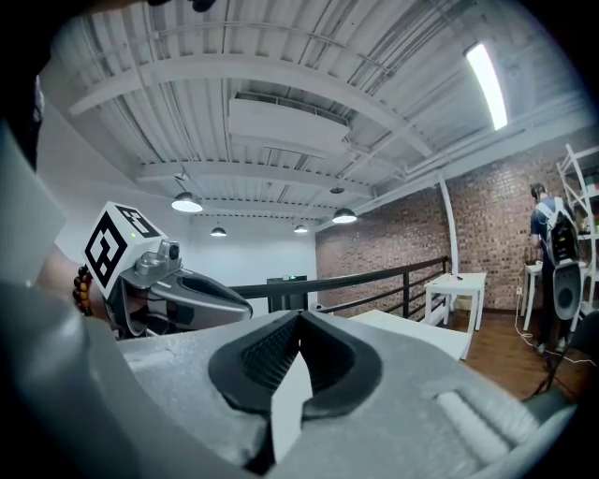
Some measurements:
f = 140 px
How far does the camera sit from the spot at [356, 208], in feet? 14 feet
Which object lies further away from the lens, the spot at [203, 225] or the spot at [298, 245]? the spot at [298, 245]
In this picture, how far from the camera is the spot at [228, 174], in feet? 7 feet
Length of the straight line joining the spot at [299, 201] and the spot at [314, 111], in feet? 11 feet
